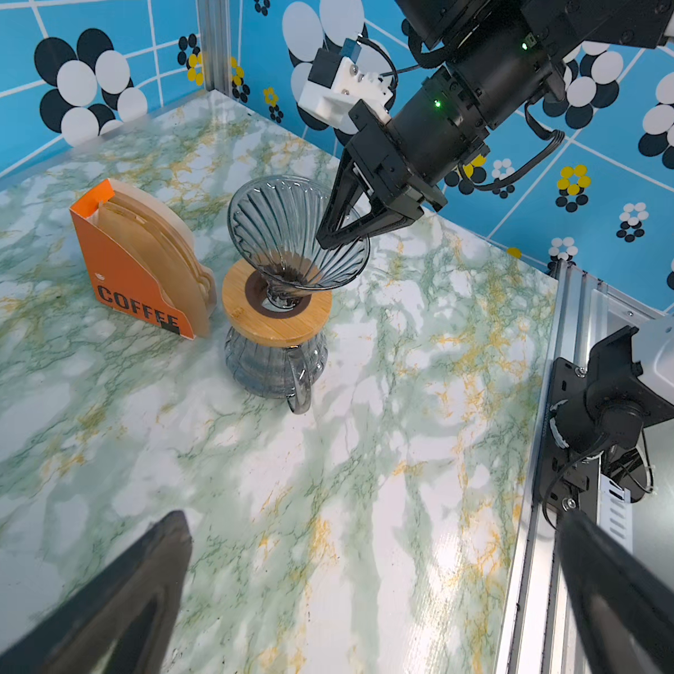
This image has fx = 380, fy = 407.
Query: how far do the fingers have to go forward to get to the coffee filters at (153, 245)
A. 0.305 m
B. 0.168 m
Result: A
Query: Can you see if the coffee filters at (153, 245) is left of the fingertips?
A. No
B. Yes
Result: B
